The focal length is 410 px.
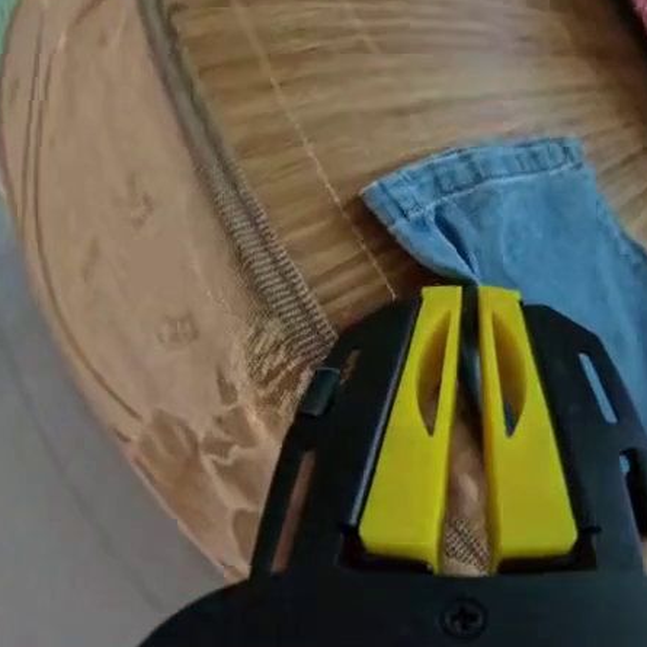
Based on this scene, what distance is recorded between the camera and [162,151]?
0.660 ft

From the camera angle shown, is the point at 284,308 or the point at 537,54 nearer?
the point at 284,308

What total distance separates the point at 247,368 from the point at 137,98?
15.6 centimetres

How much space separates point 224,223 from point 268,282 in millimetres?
37

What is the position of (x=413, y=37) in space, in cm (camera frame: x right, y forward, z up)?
(5.7, 27.2, 22.7)

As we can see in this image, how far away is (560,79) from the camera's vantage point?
346 mm

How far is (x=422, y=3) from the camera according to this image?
0.285 meters

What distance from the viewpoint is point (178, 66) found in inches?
8.15

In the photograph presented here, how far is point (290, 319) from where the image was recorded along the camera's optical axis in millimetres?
202

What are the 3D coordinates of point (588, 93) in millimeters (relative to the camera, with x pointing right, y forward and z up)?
(295, 363, 277)

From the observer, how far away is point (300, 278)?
20.5 cm

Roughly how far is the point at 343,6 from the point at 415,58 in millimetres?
69

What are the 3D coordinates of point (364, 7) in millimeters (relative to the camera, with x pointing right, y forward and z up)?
(14, 259, 239)

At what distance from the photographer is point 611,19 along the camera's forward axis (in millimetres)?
467

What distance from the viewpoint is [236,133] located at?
21.1 centimetres

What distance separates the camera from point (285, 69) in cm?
22.8

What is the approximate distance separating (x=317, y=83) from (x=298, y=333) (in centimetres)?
15.6

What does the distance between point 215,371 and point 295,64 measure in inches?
7.31

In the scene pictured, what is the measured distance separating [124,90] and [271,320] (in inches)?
6.00

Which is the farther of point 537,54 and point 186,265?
point 537,54
